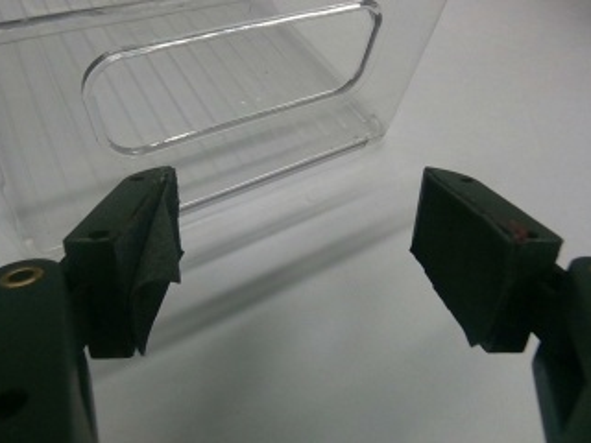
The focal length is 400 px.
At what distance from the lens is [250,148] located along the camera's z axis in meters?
0.166

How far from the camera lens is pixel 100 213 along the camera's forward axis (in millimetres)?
78

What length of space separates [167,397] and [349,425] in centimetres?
5.3

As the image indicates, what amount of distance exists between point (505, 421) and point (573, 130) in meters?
0.158

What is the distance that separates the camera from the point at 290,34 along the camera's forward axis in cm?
21.8

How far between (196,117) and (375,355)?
11.9 cm

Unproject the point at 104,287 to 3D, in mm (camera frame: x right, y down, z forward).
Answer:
(-35, 12, 71)

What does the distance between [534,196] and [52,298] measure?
0.185 metres

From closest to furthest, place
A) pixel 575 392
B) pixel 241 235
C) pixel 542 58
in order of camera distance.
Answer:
pixel 575 392 < pixel 241 235 < pixel 542 58

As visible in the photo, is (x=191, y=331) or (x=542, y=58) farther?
(x=542, y=58)

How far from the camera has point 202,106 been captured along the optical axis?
0.175 meters

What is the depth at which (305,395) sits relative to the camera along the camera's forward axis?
118 mm

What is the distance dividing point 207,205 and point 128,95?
0.225 feet

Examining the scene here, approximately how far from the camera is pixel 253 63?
19.7cm

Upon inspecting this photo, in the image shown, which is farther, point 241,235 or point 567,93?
point 567,93

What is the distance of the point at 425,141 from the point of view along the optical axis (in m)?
0.187

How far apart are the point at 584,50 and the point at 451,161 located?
0.155 m

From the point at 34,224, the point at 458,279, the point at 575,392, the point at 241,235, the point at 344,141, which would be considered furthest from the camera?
the point at 344,141

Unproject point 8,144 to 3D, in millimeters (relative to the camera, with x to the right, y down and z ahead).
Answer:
(-64, -17, 86)

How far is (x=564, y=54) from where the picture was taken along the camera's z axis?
25.1 cm

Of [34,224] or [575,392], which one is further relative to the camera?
[34,224]

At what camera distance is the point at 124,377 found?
11.2cm

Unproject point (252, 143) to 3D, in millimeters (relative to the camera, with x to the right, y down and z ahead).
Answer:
(-18, -33, 168)
